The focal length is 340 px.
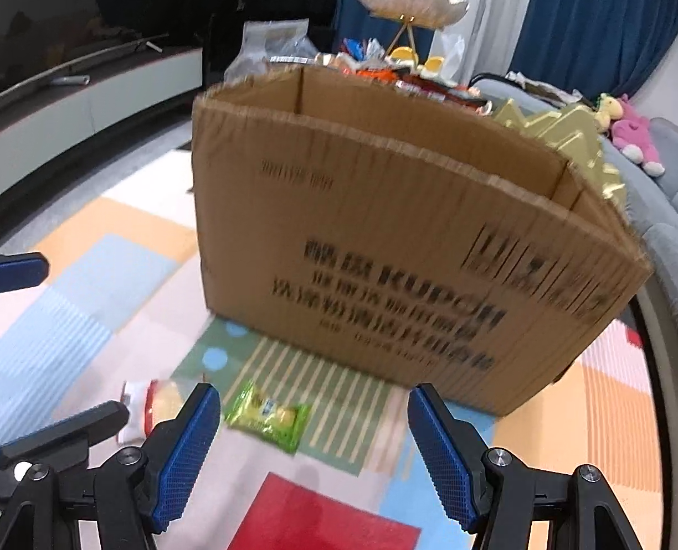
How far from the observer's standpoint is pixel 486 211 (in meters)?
0.124

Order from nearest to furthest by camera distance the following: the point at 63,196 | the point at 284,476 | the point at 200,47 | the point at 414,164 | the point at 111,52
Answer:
the point at 414,164, the point at 284,476, the point at 63,196, the point at 111,52, the point at 200,47

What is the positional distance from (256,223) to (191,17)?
70.21 inches

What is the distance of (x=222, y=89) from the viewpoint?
0.487 feet

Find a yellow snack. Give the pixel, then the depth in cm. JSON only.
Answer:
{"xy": [154, 401], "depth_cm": 17.2}

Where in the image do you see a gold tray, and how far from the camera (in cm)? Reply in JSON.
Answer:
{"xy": [563, 130], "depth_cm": 25.5}

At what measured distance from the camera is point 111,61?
1.065m

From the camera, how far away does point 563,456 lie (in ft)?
0.645

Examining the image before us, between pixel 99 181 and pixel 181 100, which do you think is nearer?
pixel 99 181

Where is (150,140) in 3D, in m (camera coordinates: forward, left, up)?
(1.323, 0.858, 0.640)

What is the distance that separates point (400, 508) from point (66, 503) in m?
0.175

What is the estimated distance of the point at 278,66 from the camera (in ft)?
1.036

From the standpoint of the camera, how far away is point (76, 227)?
280 millimetres

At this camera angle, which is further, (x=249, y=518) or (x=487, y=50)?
(x=487, y=50)

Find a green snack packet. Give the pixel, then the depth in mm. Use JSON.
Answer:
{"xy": [268, 414], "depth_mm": 181}

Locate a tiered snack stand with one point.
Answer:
(405, 3)

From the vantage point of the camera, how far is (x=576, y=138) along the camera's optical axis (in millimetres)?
245

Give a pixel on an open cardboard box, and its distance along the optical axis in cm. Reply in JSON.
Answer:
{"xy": [393, 257], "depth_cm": 15.3}

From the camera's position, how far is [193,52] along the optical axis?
4.049 ft

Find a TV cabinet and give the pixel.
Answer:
[32, 120]

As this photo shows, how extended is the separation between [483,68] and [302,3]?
4.324 ft

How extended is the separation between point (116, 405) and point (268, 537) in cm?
11.3

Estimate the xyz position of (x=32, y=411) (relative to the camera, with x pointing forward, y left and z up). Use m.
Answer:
(0.147, 0.207, -0.091)
